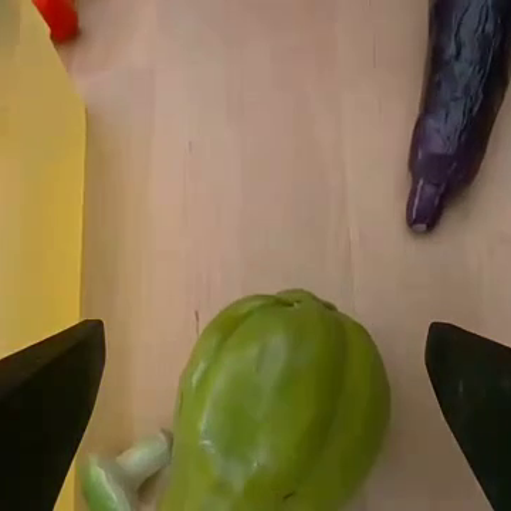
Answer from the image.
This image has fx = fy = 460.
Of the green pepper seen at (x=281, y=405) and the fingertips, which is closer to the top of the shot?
the fingertips
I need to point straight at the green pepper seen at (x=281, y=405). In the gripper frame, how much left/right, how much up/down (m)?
right by 0.005, then down by 0.030
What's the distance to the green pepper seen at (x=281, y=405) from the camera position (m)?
0.133
